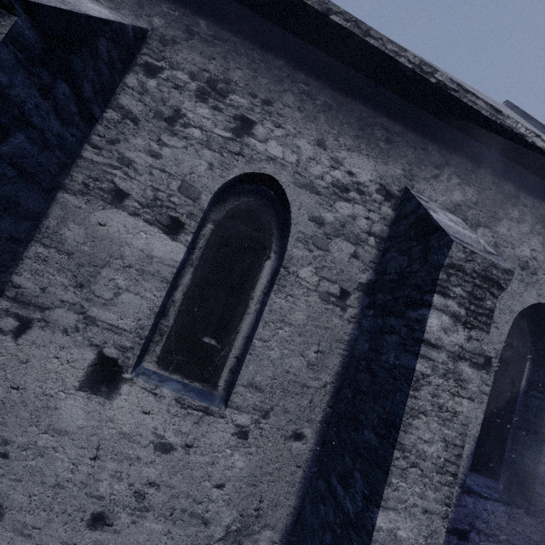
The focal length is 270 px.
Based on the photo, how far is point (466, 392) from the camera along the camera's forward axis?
232 cm

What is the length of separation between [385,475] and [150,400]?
2.29 meters

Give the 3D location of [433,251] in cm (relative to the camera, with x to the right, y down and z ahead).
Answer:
(151, -20, 256)

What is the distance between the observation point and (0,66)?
1.85 metres

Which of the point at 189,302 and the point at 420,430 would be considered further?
the point at 189,302

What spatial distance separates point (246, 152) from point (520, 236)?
4.03m

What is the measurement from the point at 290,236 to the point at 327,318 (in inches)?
42.4

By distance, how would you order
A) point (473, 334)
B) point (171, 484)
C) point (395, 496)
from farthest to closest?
point (171, 484)
point (473, 334)
point (395, 496)

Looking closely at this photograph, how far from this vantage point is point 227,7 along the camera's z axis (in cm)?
336

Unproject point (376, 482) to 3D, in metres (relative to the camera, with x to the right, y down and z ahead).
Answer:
(0.83, 1.68, 2.18)

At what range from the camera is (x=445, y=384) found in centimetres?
229

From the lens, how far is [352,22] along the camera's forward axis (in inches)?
120

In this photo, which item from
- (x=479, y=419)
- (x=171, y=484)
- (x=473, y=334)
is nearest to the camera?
(x=473, y=334)

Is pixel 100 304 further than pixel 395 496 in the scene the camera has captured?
Yes

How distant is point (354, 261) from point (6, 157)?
3456 mm

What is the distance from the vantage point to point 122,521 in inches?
107

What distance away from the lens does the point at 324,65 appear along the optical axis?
3545 millimetres

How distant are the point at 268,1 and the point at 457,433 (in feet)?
15.9

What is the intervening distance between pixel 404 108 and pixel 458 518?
532cm

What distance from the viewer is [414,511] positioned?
211cm

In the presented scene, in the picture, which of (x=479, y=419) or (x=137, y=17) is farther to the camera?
(x=479, y=419)

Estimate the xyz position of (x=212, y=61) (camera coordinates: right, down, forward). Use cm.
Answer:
(-72, -253, 327)

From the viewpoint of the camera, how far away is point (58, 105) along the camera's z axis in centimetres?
242
